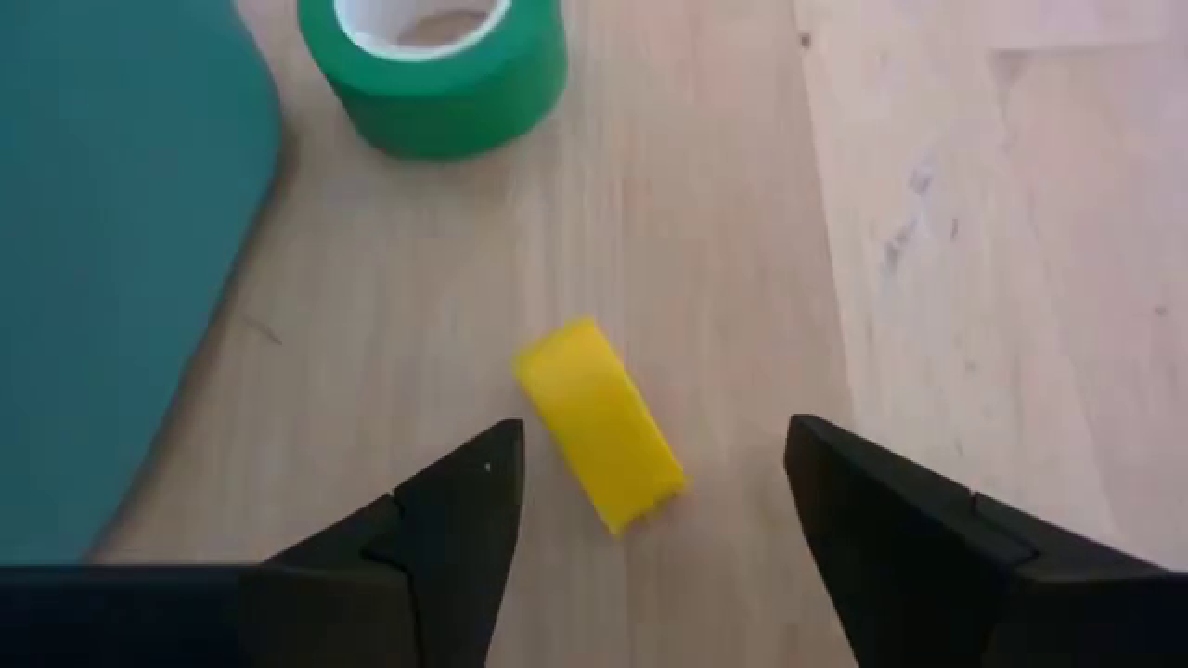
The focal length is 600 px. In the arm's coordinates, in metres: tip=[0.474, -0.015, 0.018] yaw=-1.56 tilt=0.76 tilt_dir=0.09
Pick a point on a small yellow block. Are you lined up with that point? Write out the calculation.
Small yellow block: pixel (594, 448)
Going straight down, the gripper lands at: (654, 439)
Gap right in the image ≈ -0.011 m
Gap up in the image ≈ -0.002 m
Image right, in the arm's axes = (cos(yaw), sin(yaw)) = (cos(-1.56), sin(-1.56)) = (0.011, -1.000)
Image up, in the arm's axes = (-sin(yaw), cos(yaw)) = (1.000, 0.011)
Move = gap right × image right + gap up × image up = -0.011 × (0.011, -1.000) + (-0.002) × (1.000, 0.011) = (-0.002, 0.011) m
Target = tip + move = (0.474, -0.015) + (-0.002, 0.011) = (0.472, -0.004) m
Length of the move = √((-0.002)² + 0.011²) = 0.011 m
Lined up (within 0.02 m)? 0.011 < 0.02, so yes
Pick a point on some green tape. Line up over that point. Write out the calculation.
Green tape: pixel (433, 67)
Going straight down, the gripper lands at: (654, 439)
Gap right in the image ≈ -0.047 m
Gap up in the image ≈ 0.082 m
Image right, in the arm's axes = (cos(yaw), sin(yaw)) = (cos(-1.56), sin(-1.56)) = (0.011, -1.000)
Image up, in the arm's axes = (-sin(yaw), cos(yaw)) = (1.000, 0.011)
Move = gap right × image right + gap up × image up = -0.047 × (0.011, -1.000) + 0.082 × (1.000, 0.011) = (0.081, 0.048) m
Target = tip + move = (0.474, -0.015) + (0.081, 0.048) = (0.555, 0.033) m
Length of the move = √(0.081² + 0.048²) = 0.094 m
Lined up already (within 0.02 m)? 0.094 ≥ 0.02, so no
